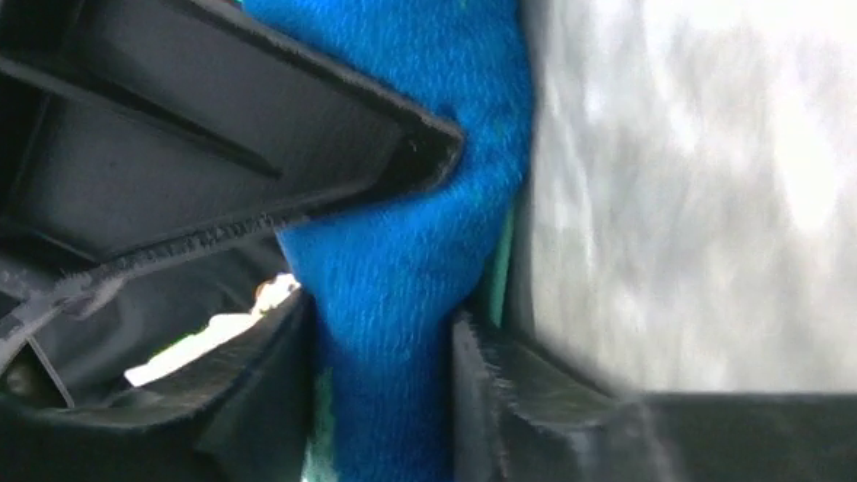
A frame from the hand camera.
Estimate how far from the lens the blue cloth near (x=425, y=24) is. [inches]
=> 4.0
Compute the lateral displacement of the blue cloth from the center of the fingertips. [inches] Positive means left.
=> -0.4
